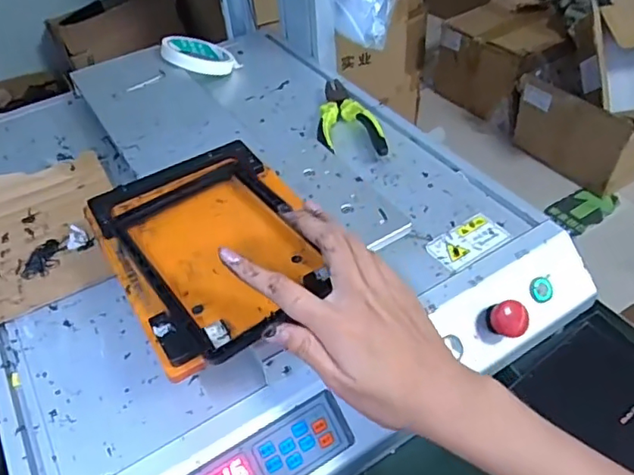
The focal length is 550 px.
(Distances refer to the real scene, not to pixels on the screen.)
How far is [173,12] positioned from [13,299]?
1693 millimetres

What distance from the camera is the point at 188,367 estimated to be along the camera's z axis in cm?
34.3

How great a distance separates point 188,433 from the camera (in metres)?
0.366

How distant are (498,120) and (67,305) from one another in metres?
1.896

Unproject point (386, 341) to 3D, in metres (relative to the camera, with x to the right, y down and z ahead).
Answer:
(0.041, 0.062, 0.325)

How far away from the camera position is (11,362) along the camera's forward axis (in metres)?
0.416

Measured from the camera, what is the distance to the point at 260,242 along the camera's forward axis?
0.418 meters

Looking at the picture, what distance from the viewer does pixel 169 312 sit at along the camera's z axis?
36.3 centimetres

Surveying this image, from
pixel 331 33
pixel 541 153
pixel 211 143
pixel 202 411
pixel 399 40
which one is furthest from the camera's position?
pixel 541 153

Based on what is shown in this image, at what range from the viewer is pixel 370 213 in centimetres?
44.4

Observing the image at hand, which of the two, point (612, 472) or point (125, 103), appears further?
point (125, 103)

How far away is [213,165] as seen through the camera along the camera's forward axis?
48.4 cm

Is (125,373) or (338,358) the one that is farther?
(125,373)

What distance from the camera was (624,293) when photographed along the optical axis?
1.692m

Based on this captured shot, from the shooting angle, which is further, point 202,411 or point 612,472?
point 202,411

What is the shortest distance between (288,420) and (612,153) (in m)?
1.591

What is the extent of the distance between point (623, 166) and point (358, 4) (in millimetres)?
1455

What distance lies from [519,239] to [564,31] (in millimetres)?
1823

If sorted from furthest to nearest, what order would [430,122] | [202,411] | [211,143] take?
[430,122] > [211,143] > [202,411]

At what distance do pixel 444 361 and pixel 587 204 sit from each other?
170.1 centimetres

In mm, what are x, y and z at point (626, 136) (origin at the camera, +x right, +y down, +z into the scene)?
(902, -294, 1592)

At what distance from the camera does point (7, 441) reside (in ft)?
1.215

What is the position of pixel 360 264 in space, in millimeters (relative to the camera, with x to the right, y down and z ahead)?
(28, 17, 346)
